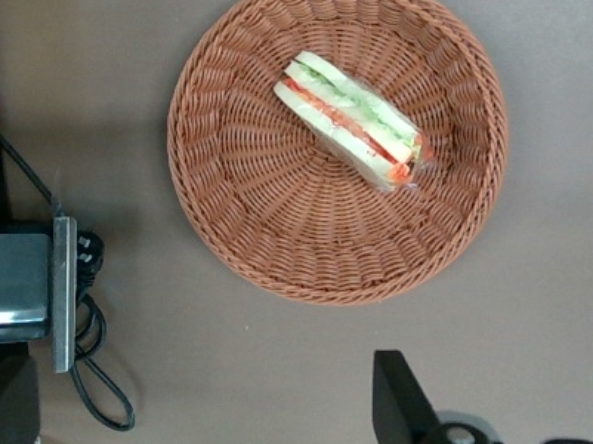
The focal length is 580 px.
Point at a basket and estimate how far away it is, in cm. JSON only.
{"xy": [228, 200], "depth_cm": 55.1}
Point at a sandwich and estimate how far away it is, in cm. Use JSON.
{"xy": [351, 119], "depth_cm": 44.8}
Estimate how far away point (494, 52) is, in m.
0.528
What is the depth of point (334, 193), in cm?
55.1
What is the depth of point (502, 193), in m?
0.555
